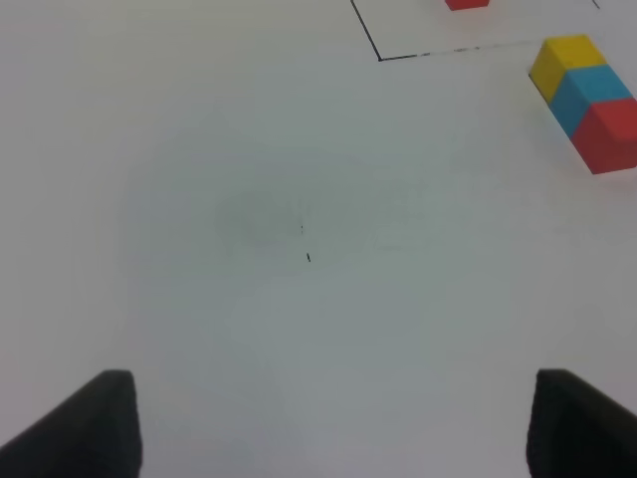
Please find the distance between the cyan-blue block at (584, 87) and the gripper's fingertips. -> About 42.2 cm
How far does the TCP still need to travel forward to reach the level of the yellow block at (562, 54)? -> About 40.6 cm
Determine the axial distance between the fingertips and the red cube at (604, 138). -> About 34.1 cm
Is the yellow block at (562, 54) leftward or rightward of the gripper? -> Right
Teleop check: in the wrist view, should I jog up or down to line up with the yellow block at (562, 54), and how far? -> Up by 2.3 cm
